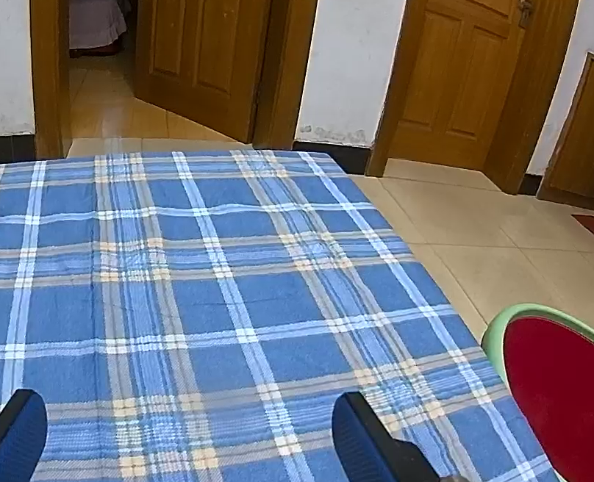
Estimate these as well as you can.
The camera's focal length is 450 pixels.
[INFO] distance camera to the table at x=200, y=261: 346 millimetres.
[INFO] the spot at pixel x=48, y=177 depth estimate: 407 millimetres.
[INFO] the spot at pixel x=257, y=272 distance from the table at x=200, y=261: 46 millimetres.
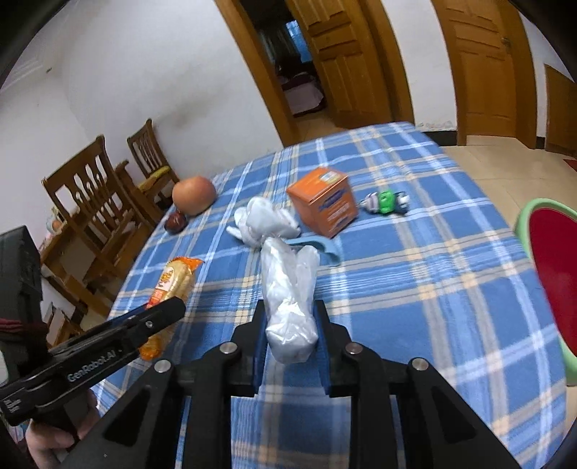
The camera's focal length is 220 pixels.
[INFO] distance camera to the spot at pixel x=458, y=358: 98 millimetres.
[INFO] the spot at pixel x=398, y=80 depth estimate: 964 millimetres.
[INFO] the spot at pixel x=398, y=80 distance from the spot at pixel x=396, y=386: 1586 millimetres.
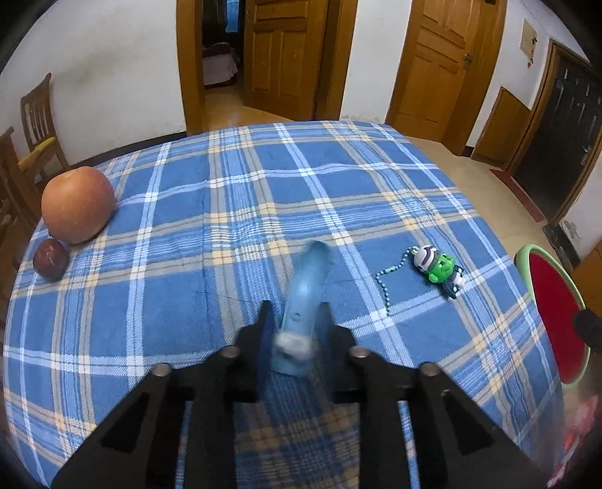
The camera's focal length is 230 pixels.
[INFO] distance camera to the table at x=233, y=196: 187 millimetres.
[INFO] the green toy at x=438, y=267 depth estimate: 139 millimetres.
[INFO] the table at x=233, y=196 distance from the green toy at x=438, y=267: 169 millimetres.
